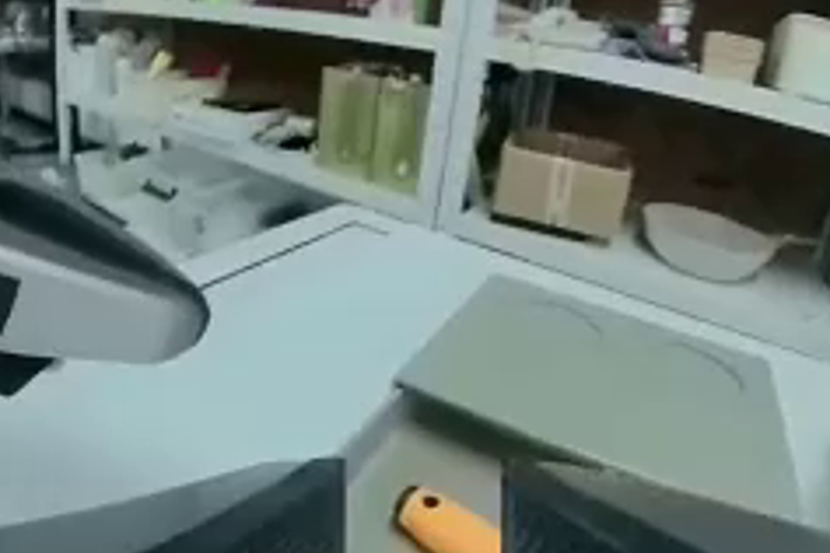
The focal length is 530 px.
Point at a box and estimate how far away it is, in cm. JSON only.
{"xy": [562, 180], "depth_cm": 110.6}
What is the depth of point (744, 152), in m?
1.425
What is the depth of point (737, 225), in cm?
119.5
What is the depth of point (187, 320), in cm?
16.7
